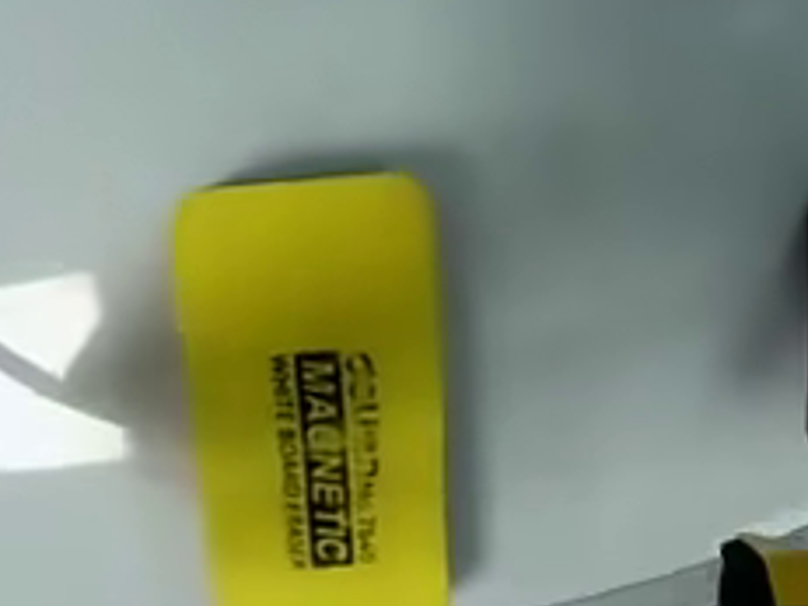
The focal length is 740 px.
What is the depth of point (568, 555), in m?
0.17
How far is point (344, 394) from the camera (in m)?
0.14
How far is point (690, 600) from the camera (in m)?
0.17
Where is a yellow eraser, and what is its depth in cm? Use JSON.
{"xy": [306, 281], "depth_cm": 13.5}
